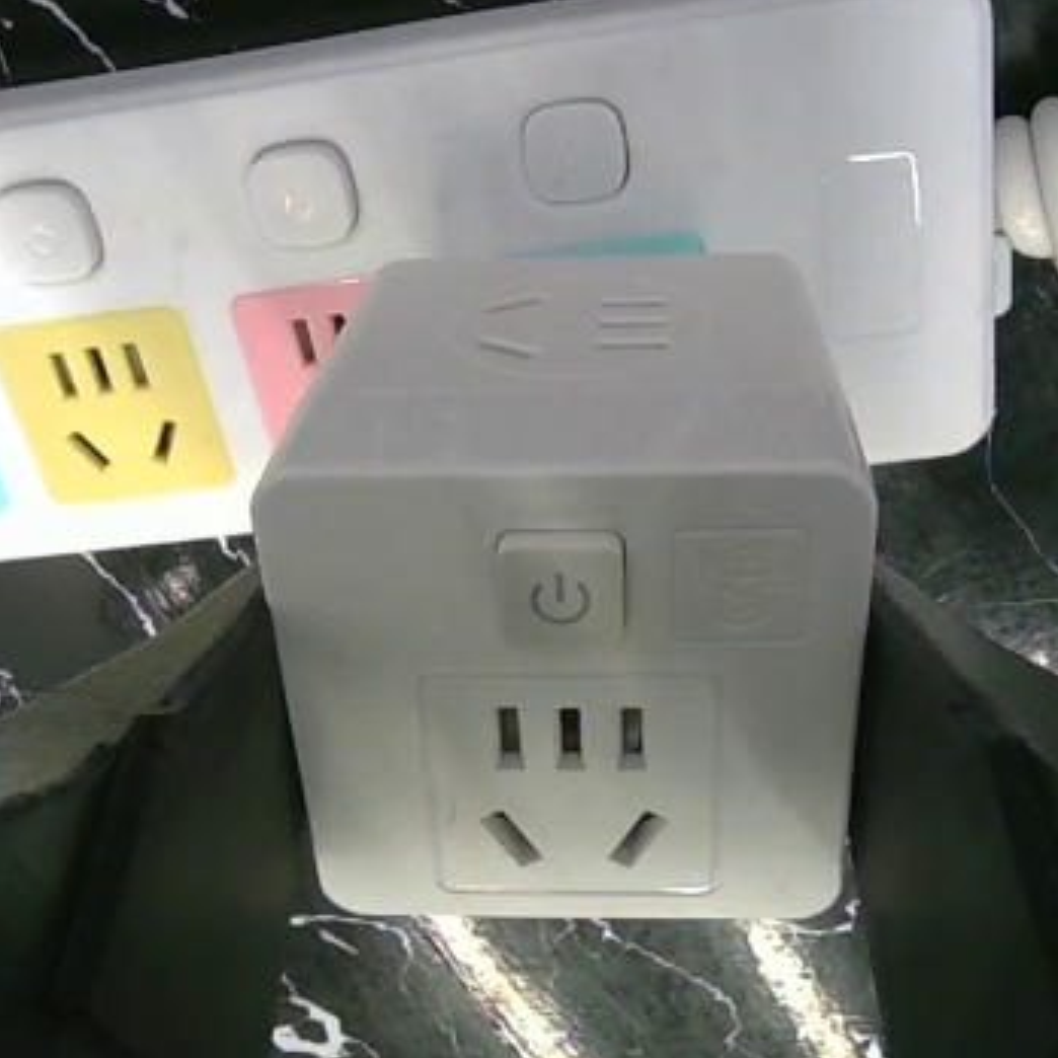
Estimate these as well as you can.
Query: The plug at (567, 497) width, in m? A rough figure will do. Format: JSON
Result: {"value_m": 0.06}
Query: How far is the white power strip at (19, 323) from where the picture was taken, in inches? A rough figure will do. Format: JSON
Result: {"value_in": 8}
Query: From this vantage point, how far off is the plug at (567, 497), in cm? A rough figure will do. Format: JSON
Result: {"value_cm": 11}
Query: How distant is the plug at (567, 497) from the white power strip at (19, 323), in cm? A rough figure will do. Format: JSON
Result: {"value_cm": 12}
